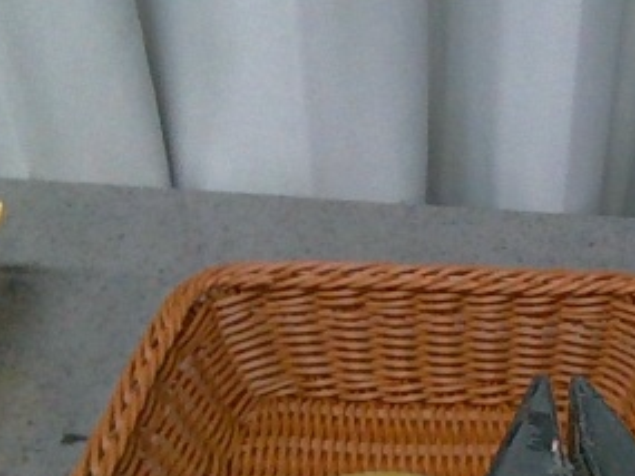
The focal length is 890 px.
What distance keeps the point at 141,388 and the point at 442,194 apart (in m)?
0.293

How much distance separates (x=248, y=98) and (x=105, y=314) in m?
0.157

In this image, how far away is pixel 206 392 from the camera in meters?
0.406

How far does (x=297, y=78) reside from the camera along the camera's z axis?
1.789 feet

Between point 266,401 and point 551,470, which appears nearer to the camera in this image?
point 551,470

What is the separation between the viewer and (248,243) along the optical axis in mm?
564

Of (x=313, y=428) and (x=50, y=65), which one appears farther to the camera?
(x=50, y=65)

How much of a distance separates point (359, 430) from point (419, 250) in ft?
0.533

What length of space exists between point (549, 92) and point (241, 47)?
0.618 ft

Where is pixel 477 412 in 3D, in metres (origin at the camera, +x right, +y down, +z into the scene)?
(0.074, 0.081, 0.409)

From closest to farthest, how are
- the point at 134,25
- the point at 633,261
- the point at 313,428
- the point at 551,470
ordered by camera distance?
the point at 551,470 < the point at 313,428 < the point at 633,261 < the point at 134,25

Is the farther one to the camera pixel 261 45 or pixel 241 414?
pixel 261 45

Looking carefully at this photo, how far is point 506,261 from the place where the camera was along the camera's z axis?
0.529 metres

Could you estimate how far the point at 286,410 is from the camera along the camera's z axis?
16.64 inches

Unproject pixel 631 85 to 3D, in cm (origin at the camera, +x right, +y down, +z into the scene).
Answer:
(20.0, -9.8, 54.2)

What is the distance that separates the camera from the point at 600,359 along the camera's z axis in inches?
15.74

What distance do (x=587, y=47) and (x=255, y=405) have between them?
27.5 cm

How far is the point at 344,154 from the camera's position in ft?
1.885

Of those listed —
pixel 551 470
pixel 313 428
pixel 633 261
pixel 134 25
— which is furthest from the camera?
pixel 134 25

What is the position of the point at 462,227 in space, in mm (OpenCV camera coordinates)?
(93, -6, 563)

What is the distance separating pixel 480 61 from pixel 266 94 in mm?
134

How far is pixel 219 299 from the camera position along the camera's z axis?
0.421 metres

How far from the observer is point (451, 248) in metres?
0.544
